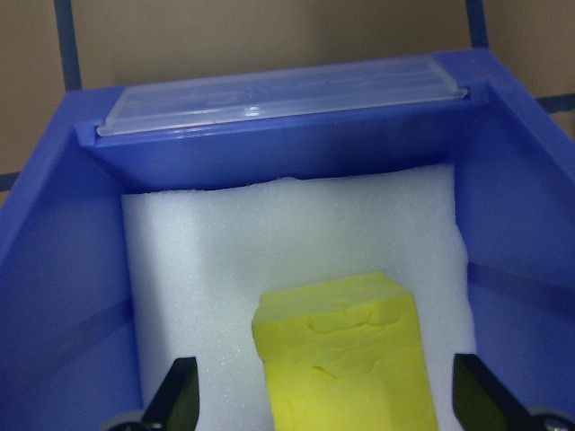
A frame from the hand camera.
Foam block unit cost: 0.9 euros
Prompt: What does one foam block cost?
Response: 0.9 euros

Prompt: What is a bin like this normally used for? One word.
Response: Storage

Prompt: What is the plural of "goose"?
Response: Geese

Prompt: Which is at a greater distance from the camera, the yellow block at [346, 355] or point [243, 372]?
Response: Point [243, 372], by depth.

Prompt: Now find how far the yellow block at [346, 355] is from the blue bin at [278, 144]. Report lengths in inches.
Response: The distance is about 3.7 inches.

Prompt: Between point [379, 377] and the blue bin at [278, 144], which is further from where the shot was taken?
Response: It would be the blue bin at [278, 144].

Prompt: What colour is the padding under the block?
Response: The padding is white.

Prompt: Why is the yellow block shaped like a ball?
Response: It isn't a ball; it has flat sides and edges.

